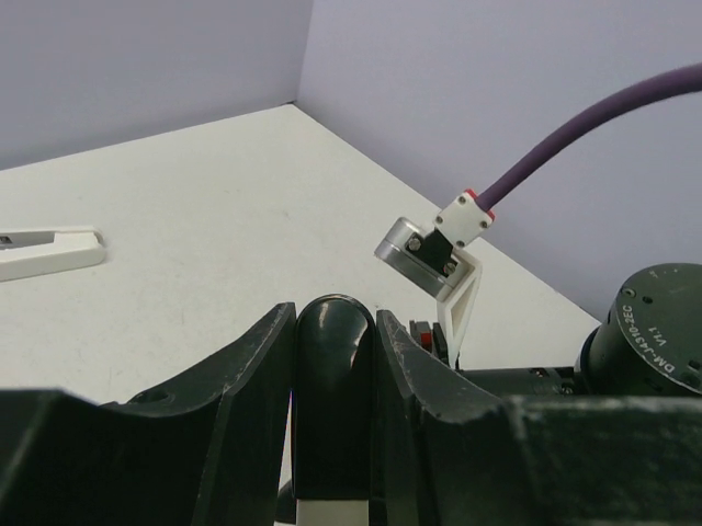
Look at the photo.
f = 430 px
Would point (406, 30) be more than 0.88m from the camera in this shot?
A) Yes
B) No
B)
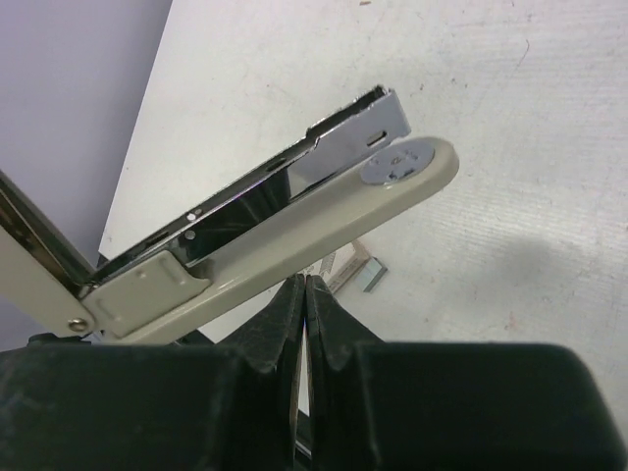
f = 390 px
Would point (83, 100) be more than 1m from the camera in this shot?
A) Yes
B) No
B)
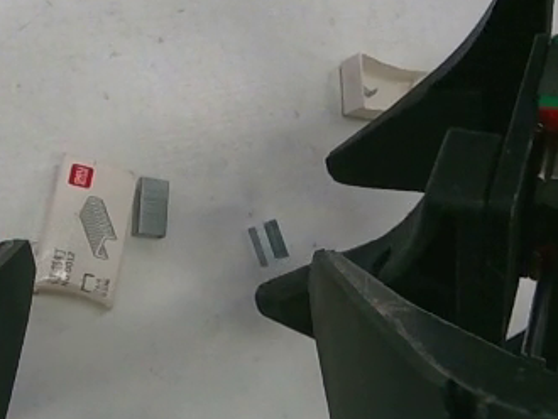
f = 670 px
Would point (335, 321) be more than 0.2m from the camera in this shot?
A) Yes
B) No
B)
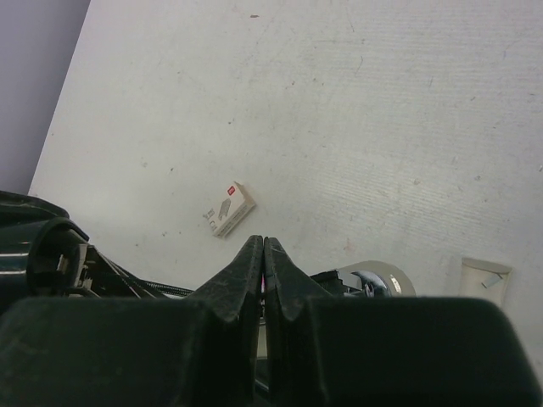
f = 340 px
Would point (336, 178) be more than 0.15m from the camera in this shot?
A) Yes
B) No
A)
